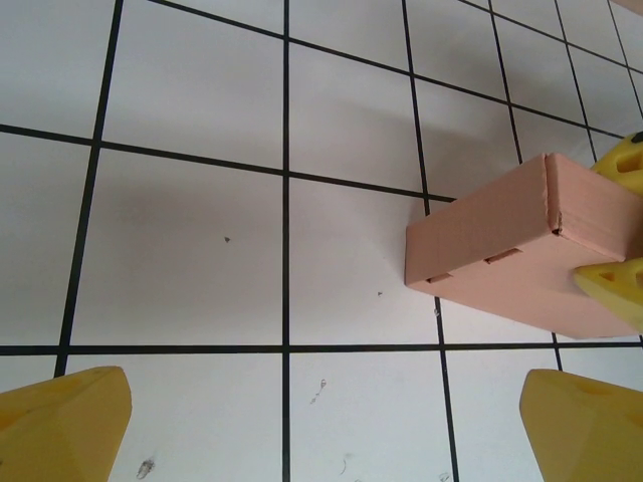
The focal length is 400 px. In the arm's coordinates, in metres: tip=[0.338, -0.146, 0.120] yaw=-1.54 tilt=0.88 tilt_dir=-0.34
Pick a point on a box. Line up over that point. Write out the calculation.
Box: pixel (498, 253)
Going straight down, the gripper lands at: (229, 385)
Error right in the image ~ 0.100 m
Error up in the image ~ 0.057 m
Image right, in the arm's axes = (cos(yaw), sin(yaw)) = (cos(-1.54), sin(-1.54)) = (0.031, -1.000)
Image up, in the arm's axes = (-sin(yaw), cos(yaw)) = (1.000, 0.031)
Move = error right * image right + error up * image up = 0.100 * (0.031, -1.000) + 0.057 * (1.000, 0.031) = (0.060, -0.098) m
Goal = tip + move = (0.338, -0.146) + (0.060, -0.098) = (0.398, -0.244) m
Length of the move = sqrt(0.060**2 + (-0.098)**2) = 0.115 m
Lined up before moving (within 0.02 m)? 0.115 >= 0.02, so no
